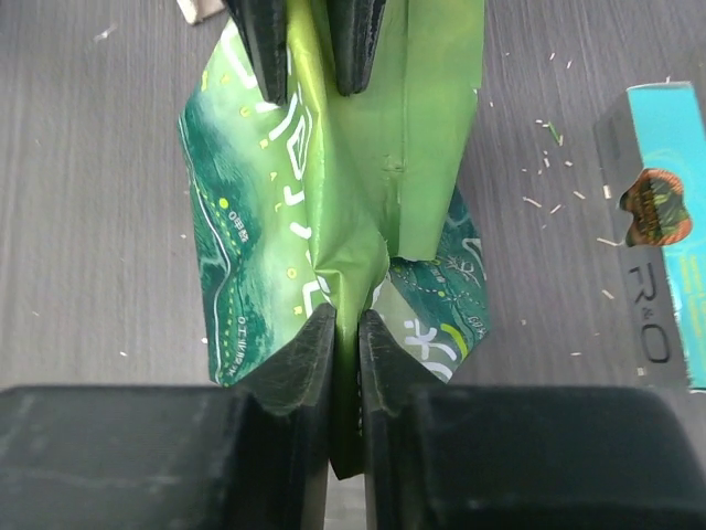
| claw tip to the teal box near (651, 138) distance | 23.9 centimeters |
